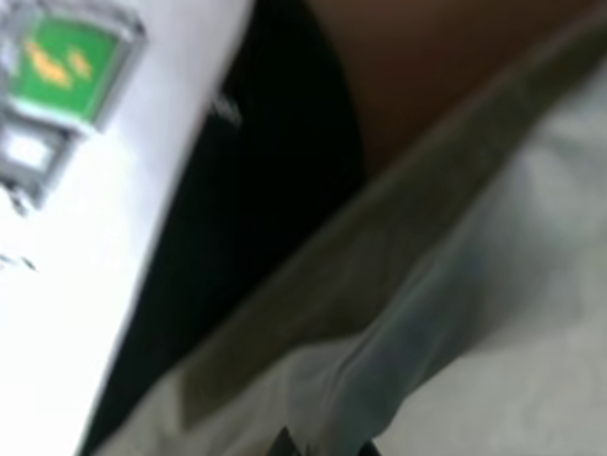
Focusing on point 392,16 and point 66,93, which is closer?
point 66,93

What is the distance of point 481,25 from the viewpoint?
0.388 meters

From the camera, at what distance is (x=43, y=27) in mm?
350

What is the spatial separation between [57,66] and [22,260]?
0.377ft

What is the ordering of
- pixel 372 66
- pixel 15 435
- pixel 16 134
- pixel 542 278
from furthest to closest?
pixel 372 66
pixel 16 134
pixel 15 435
pixel 542 278

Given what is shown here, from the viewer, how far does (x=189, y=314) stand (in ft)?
1.063

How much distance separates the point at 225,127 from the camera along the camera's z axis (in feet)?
1.132

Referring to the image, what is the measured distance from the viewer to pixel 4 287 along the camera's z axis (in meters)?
0.322

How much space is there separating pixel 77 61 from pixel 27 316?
0.491ft

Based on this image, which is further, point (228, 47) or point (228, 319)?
point (228, 47)

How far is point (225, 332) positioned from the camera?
323 millimetres

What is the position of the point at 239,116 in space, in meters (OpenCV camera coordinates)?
(-0.037, -0.066, 0.348)

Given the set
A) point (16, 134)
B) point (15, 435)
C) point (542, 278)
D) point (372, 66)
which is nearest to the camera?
point (542, 278)

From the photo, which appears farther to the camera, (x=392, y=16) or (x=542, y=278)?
(x=392, y=16)

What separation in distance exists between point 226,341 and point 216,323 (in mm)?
12

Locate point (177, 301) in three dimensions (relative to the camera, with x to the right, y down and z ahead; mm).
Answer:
(-70, 41, 325)

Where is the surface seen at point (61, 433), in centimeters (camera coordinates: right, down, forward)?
(-12.9, 11.0, 30.9)

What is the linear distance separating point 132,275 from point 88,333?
0.129 feet

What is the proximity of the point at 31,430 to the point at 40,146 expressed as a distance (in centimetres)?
15.7

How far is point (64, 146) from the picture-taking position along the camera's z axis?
340 millimetres

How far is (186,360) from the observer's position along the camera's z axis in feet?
1.052

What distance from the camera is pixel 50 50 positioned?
0.348 m

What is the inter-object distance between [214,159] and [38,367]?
0.149m
